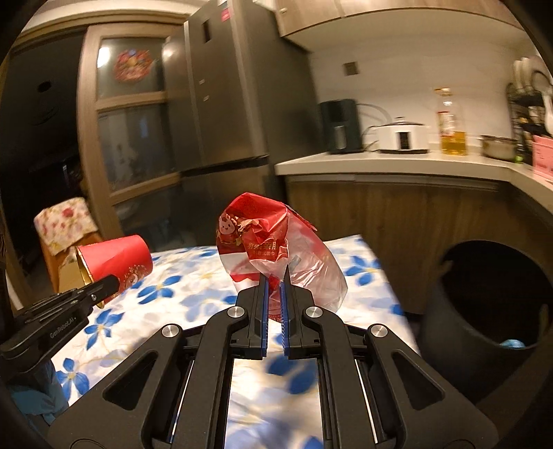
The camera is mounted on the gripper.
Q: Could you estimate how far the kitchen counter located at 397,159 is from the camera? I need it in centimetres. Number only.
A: 60.6
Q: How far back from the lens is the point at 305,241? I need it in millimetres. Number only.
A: 141
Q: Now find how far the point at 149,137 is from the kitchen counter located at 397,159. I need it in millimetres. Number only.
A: 1395
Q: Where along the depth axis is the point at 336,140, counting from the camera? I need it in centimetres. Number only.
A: 98.0
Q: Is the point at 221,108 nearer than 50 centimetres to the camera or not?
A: no
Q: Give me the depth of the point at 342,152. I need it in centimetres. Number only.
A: 98.8
